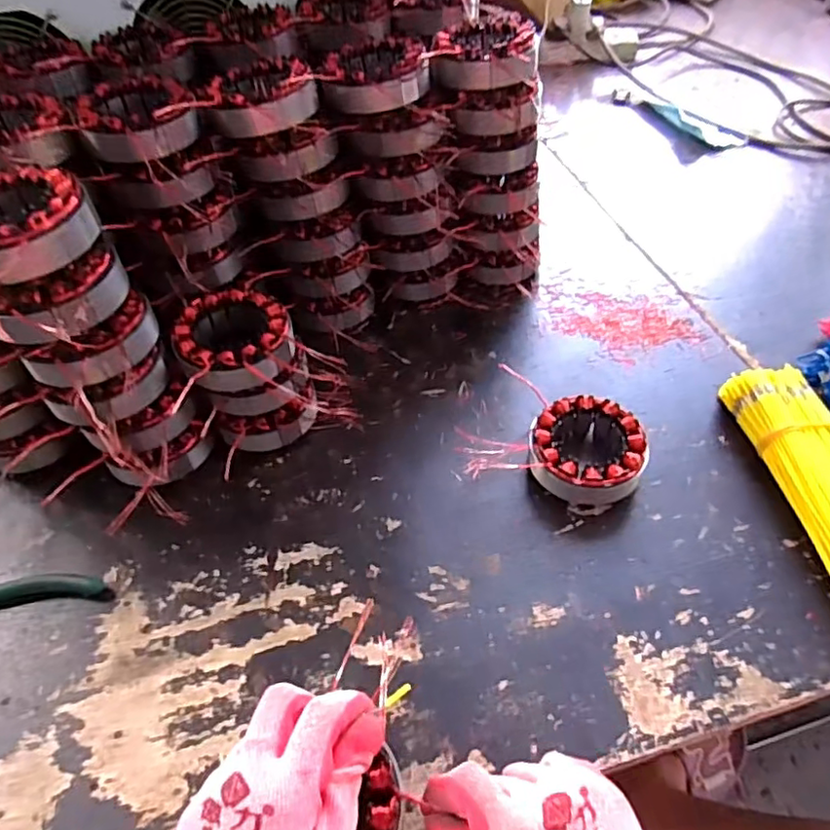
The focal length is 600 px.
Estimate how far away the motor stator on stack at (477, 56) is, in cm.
50.9
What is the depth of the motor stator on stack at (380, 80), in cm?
49.8
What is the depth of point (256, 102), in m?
0.456
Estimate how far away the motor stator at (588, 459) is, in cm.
47.6
